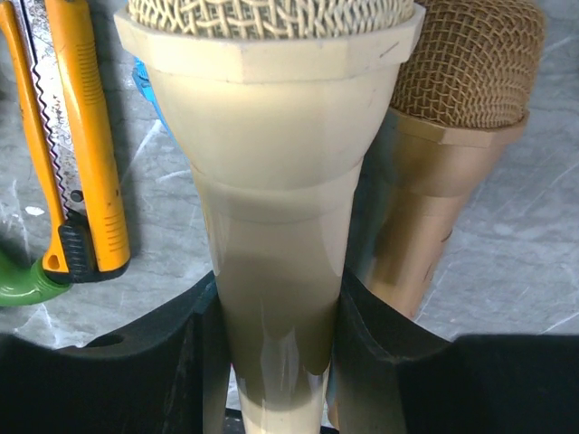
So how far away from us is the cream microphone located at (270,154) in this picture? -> Estimated at 2.8 inches.
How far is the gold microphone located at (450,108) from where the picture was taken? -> The depth is 4.1 inches.
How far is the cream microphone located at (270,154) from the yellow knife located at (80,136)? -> Roughly 4.1 inches in a straight line.
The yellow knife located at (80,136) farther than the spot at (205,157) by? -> About 2.7 inches further away.
